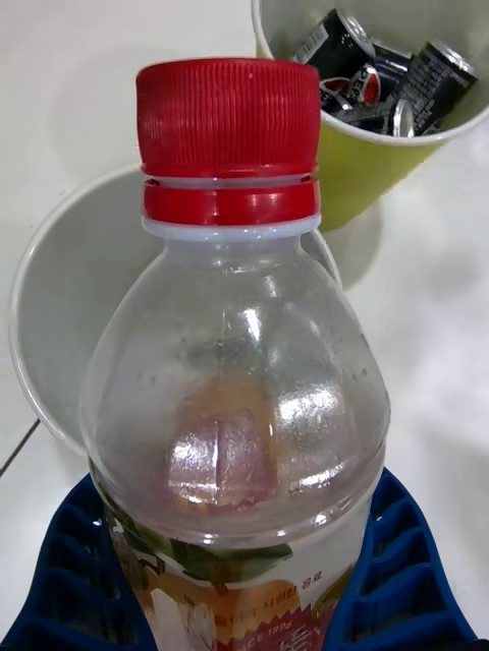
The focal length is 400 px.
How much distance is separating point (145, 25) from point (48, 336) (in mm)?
475

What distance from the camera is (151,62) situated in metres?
0.515

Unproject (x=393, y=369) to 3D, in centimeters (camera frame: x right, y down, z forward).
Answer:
(18.4, 5.2, 48.7)

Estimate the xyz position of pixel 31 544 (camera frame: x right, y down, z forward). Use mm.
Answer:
(-216, 222, 404)

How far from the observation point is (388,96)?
0.365 meters

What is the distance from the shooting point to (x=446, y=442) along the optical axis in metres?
0.479

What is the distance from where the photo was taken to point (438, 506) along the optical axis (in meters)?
0.466

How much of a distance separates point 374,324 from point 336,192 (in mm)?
181

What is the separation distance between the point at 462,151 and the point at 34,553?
70.9cm

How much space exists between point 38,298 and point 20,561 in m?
0.304

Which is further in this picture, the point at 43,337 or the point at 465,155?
the point at 465,155

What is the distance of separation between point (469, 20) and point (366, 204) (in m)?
0.173

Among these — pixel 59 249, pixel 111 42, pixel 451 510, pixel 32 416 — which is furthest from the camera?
pixel 111 42

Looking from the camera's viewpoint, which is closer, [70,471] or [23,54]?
[70,471]

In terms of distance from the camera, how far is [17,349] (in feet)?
0.782

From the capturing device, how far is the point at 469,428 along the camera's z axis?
483mm

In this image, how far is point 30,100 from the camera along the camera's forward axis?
0.489 metres

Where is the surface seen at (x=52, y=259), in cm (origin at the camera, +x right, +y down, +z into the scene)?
(-12.5, -4.4, 26.2)

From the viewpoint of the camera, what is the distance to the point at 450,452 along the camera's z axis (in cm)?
47.7

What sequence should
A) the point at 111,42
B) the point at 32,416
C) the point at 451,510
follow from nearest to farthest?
the point at 32,416, the point at 451,510, the point at 111,42

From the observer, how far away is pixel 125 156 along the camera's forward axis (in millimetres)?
488

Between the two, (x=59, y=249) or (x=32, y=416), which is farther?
(x=32, y=416)

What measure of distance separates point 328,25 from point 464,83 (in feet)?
0.402
